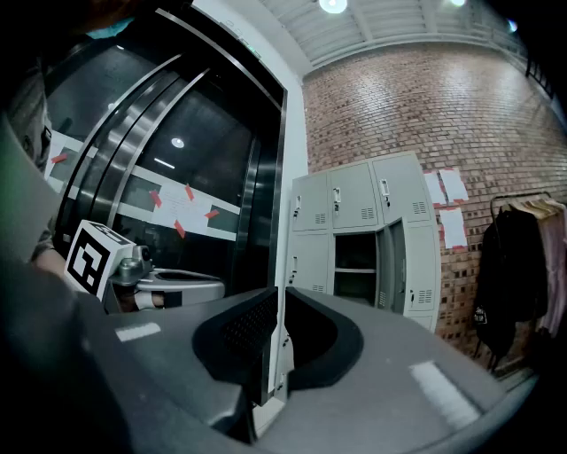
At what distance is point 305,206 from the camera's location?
0.960m

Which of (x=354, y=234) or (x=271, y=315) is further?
(x=354, y=234)

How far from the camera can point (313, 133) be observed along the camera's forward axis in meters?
1.677

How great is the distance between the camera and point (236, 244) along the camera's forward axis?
0.870 m

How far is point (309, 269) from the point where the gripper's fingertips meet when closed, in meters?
0.773

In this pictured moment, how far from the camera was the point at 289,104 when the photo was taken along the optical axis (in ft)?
4.673

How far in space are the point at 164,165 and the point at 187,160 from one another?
0.460 feet

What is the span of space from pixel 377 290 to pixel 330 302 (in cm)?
74.0

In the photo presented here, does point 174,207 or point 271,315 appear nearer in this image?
point 271,315

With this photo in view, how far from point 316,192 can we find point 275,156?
1.448 ft

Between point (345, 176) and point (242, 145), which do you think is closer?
point (345, 176)

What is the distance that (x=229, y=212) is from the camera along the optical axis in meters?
0.853

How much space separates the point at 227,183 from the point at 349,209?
0.815m

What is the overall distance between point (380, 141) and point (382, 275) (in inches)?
55.24

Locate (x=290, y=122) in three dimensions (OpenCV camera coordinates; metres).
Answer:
(0.085, -1.154, 1.340)

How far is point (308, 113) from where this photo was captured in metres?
1.846

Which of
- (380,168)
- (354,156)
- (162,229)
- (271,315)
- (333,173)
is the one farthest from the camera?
(354,156)

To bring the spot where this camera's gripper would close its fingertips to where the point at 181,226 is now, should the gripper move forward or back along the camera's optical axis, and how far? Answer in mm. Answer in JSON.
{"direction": "forward", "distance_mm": 503}

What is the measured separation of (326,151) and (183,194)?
5.113ft

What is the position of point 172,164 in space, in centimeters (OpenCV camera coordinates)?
(-60.7, -31.8, 57.8)

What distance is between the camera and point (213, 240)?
2.475 ft

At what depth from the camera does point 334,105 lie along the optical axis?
160.2 centimetres

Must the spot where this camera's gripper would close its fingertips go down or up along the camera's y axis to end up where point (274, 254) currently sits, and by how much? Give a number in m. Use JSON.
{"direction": "down", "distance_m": 0.147}

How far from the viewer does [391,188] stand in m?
0.651

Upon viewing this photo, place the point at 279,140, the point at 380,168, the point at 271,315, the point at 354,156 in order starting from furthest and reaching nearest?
the point at 354,156
the point at 279,140
the point at 380,168
the point at 271,315

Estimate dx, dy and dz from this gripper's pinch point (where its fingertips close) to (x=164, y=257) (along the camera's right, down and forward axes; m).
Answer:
(-0.579, 0.122, 0.416)

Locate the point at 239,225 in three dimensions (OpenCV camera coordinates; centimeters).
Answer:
(-30.2, 2.3, 91.1)
